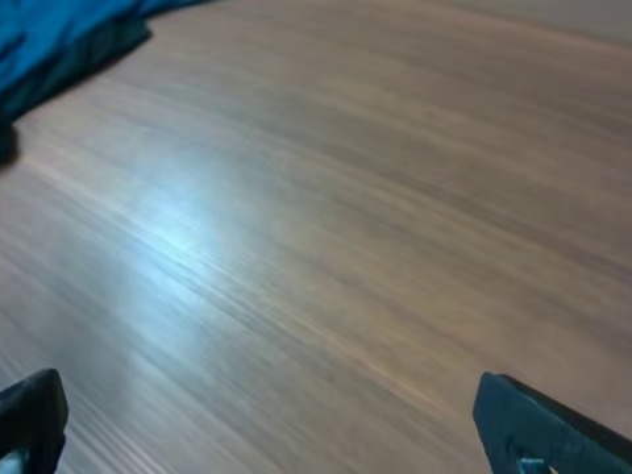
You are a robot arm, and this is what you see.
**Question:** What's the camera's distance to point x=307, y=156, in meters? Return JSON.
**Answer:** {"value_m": 0.395}

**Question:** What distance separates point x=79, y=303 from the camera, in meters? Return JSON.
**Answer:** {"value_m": 0.346}

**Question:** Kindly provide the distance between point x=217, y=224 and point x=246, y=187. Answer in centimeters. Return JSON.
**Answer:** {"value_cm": 4.4}

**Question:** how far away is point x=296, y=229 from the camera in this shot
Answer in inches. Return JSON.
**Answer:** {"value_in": 14.2}

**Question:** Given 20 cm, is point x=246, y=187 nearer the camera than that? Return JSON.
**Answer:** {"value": false}

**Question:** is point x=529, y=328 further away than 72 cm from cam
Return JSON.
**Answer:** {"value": false}

